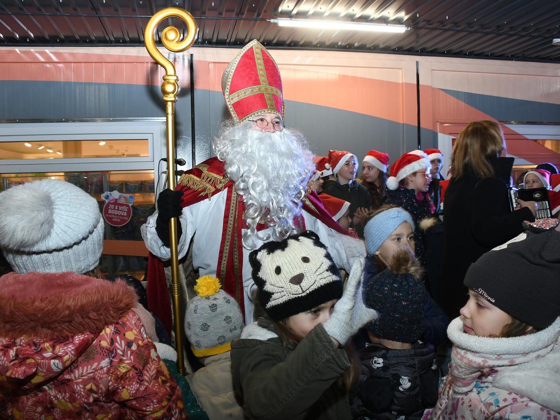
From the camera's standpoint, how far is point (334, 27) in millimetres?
4869

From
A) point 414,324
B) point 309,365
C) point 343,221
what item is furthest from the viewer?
point 343,221

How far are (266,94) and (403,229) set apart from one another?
3.86 ft

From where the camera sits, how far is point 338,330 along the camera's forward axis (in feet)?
3.96

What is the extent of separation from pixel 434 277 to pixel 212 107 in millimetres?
3341

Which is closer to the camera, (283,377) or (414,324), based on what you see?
(283,377)

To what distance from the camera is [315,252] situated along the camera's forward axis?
1.51 m

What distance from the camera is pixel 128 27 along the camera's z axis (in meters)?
4.81

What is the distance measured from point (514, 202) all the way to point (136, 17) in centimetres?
408

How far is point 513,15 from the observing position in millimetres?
4859

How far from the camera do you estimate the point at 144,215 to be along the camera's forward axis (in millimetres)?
5312

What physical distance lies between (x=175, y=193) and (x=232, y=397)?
106 cm

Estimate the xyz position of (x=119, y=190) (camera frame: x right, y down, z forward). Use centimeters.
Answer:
(-198, -24, 525)

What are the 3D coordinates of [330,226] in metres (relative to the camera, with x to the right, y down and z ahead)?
(0.31, 0.10, 2.66)

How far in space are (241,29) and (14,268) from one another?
422 centimetres

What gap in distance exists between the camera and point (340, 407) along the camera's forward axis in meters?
1.55

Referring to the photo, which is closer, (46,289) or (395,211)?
(46,289)

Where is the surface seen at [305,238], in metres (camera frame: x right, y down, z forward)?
(0.09, 0.10, 1.57)

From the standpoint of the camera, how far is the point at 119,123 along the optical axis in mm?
5191

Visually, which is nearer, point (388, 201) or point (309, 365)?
point (309, 365)

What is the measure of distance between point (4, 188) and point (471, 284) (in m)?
5.42

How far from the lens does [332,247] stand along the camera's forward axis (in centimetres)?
258

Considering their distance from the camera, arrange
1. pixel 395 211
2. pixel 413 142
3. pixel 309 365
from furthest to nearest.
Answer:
pixel 413 142 → pixel 395 211 → pixel 309 365
